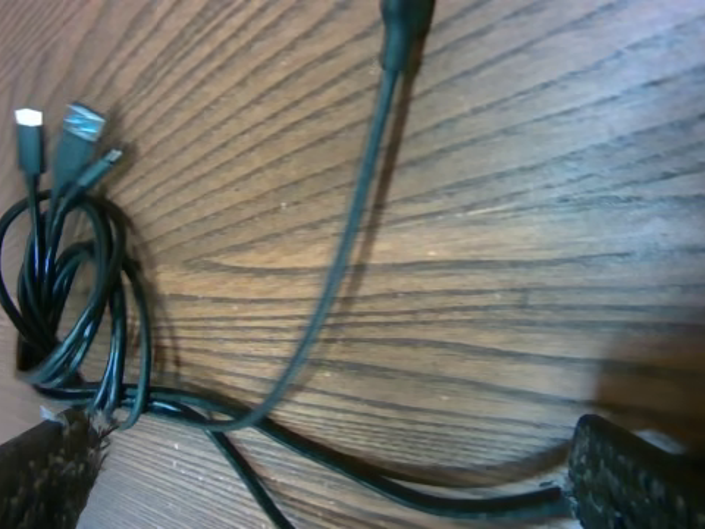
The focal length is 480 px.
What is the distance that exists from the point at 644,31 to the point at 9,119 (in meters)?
0.33

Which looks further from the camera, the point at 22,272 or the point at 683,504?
the point at 22,272

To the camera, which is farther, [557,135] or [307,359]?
[307,359]

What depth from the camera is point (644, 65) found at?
9.1 cm

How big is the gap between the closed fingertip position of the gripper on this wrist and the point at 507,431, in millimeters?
49

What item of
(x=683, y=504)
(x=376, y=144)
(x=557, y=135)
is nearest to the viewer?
(x=683, y=504)

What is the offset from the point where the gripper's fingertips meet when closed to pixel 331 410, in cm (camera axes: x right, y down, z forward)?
(-0.5, 1.3, 6.1)

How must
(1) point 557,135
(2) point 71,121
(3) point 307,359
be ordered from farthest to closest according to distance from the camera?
(2) point 71,121 > (3) point 307,359 > (1) point 557,135

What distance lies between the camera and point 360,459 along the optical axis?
151 mm

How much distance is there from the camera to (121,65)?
19.8cm

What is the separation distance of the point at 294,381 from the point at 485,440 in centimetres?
6.8

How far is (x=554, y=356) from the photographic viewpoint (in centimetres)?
11.0

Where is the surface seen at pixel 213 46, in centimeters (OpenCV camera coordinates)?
(-4.8, -7.5, 16.1)

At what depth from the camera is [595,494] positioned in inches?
3.47

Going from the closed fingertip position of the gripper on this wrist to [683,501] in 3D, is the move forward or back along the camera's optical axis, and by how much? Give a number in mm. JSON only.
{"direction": "back", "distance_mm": 28}

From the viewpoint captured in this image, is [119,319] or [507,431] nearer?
[507,431]

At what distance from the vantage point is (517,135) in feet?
0.35

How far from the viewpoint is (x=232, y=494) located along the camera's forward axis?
0.653ft

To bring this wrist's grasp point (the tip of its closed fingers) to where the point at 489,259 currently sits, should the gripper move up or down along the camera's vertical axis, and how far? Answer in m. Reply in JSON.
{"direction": "up", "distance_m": 0.036}

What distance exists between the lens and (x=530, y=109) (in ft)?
0.34

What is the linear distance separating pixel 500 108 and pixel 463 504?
0.339ft

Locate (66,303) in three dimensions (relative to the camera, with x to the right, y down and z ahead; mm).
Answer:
(-164, 22, 269)

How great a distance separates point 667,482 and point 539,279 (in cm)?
4.8

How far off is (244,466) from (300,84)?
0.475 feet

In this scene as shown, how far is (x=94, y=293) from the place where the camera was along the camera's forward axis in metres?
0.21

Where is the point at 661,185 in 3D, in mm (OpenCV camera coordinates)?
(59, -15, 92)
